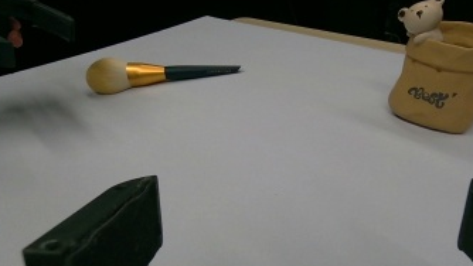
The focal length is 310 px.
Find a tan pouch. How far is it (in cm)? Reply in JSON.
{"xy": [452, 72], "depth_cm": 24.2}
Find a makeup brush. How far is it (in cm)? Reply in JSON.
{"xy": [149, 72], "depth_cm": 39.5}
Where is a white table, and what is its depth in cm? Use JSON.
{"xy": [276, 178], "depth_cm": 24.4}
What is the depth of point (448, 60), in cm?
23.9
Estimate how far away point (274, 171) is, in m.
0.25
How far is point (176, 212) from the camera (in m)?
0.22
